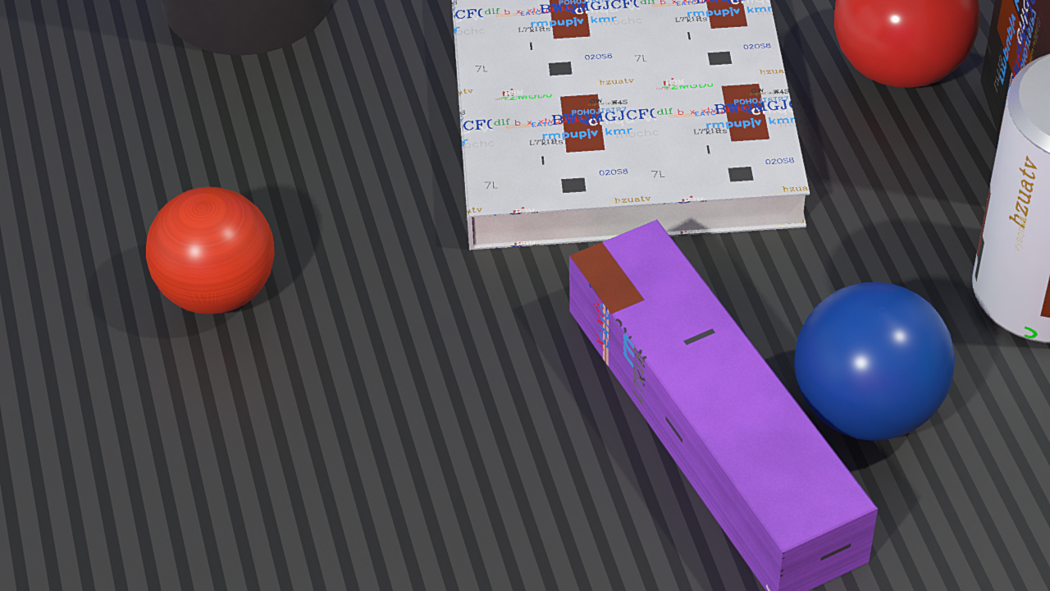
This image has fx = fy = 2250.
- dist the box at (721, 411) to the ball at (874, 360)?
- Estimated: 0.066 meters.
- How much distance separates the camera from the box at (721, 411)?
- Estimated at 0.926 meters.
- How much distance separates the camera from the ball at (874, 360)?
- I'd estimate 0.916 meters.
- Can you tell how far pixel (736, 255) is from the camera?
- Its depth is about 1.034 meters.
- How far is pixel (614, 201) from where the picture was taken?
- The depth is 1.026 meters.
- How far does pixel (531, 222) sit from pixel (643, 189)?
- That's roughly 0.053 meters.
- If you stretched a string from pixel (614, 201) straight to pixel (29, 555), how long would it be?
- approx 0.303 meters
